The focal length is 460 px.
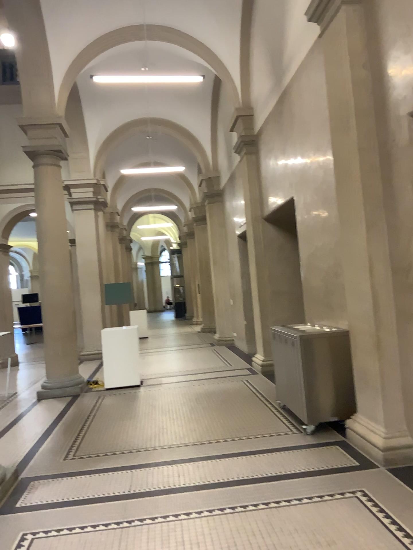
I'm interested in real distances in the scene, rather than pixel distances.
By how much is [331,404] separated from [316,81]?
3.38m

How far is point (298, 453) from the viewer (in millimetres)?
4164

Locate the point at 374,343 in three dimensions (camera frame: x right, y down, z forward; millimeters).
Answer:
(1450, 644, 3947)

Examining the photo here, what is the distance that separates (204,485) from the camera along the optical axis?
11.9 ft

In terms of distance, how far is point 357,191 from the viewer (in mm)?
4023

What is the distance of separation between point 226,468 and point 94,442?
5.05 ft

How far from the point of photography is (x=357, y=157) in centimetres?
398

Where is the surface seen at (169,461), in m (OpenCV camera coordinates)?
(-0.32, 1.75, 4.17)

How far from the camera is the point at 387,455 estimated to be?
374 cm

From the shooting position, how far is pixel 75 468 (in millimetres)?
4152

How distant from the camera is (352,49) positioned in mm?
3969

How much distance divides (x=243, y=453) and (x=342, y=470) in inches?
36.9

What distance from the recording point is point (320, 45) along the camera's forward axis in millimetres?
4504

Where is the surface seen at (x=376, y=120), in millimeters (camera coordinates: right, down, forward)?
(1415, -1233, 3803)

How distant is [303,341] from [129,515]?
2.40 meters

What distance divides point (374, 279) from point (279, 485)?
6.05 feet

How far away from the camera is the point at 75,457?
439cm
